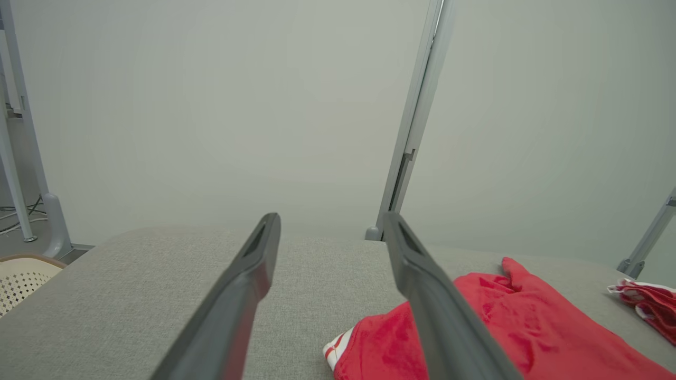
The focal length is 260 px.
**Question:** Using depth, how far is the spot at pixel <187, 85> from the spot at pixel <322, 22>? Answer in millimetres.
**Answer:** 367 millimetres

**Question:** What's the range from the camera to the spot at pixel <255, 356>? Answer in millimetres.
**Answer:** 240 millimetres

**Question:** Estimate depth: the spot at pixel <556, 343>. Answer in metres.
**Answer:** 0.26 metres

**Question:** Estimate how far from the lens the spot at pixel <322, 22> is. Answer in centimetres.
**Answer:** 61 centimetres

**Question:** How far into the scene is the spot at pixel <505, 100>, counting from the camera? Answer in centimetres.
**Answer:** 71 centimetres

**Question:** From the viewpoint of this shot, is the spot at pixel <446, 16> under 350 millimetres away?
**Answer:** no

